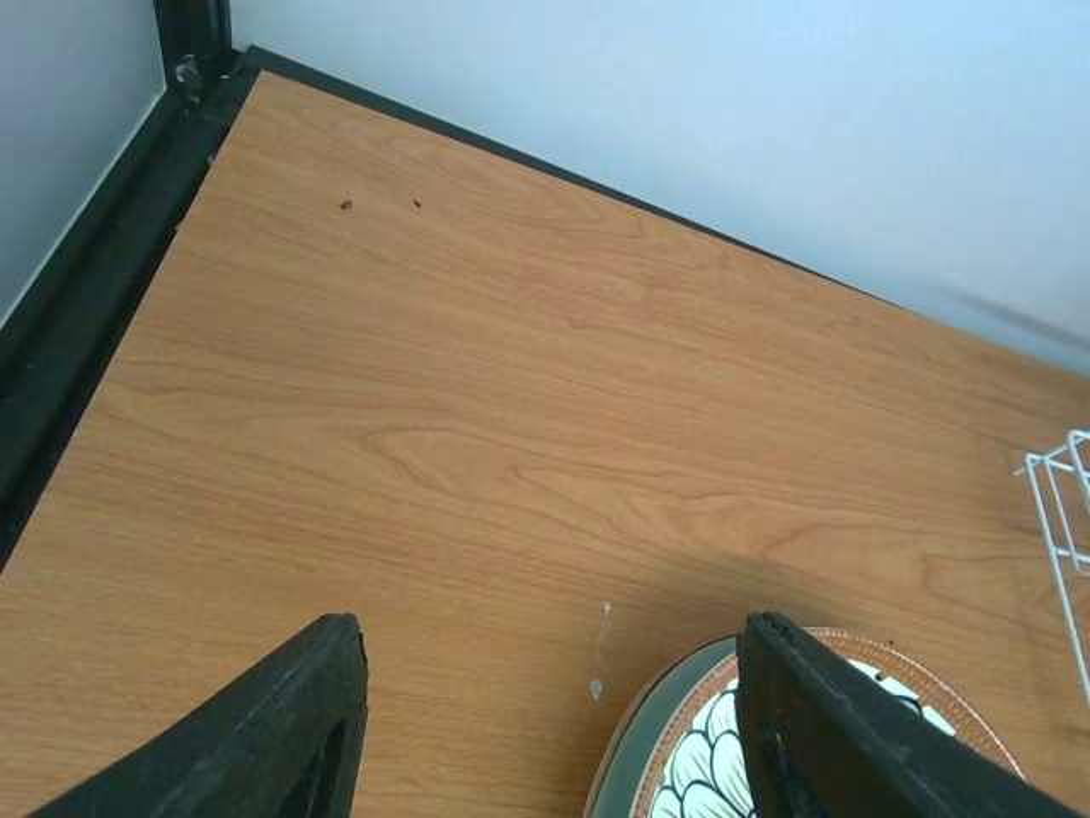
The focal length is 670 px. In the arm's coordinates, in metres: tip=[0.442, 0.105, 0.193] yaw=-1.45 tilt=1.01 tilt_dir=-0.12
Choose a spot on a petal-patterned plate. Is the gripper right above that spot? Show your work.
Petal-patterned plate: at (675, 762)
Going straight down, the gripper lands at: (372, 741)
Gap right in the picture ≈ 0.104 m
Gap up in the picture ≈ -0.006 m
Picture right, in the arm's axes = (cos(yaw), sin(yaw)) = (cos(-1.45), sin(-1.45)) = (0.121, -0.993)
Picture up, in the arm's axes = (-sin(yaw), cos(yaw)) = (0.993, 0.121)
Move = gap right × picture right + gap up × picture up = 0.104 × (0.121, -0.993) + (-0.006) × (0.993, 0.121) = (0.007, -0.104) m
Target = tip + move = (0.442, 0.105) + (0.007, -0.104) = (0.449, 0.001) m
Length of the move = √(0.007² + (-0.104)²) = 0.104 m
Lined up (within 0.02 m)? 0.104 ≥ 0.02, so no
